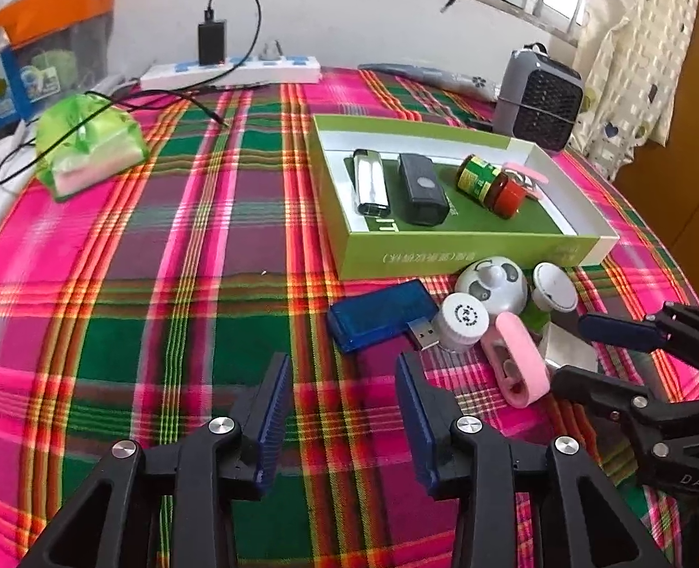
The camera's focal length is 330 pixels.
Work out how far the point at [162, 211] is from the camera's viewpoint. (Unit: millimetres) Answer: roughly 198mm
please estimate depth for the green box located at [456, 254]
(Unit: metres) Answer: roughly 0.181m
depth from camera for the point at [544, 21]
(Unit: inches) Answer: roughly 20.9in
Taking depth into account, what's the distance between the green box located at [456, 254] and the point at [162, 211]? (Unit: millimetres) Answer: roughly 191mm
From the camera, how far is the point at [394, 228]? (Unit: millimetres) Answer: roughly 215mm
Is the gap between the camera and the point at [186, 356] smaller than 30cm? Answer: yes
